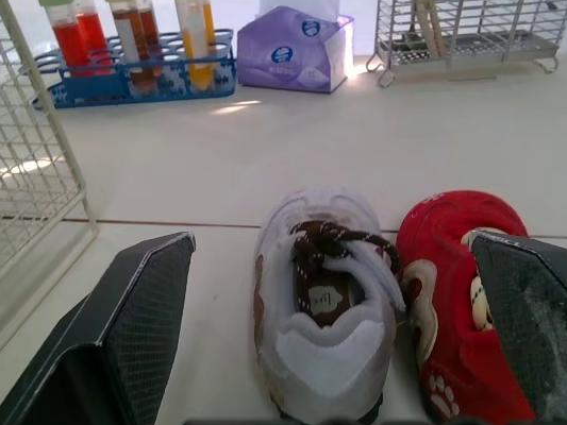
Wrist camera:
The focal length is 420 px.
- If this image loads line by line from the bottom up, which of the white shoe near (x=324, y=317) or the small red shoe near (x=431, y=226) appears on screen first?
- the white shoe
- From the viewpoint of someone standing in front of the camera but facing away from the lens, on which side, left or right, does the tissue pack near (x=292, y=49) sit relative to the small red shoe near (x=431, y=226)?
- left
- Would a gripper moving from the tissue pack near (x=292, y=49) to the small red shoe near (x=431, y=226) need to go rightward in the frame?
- yes
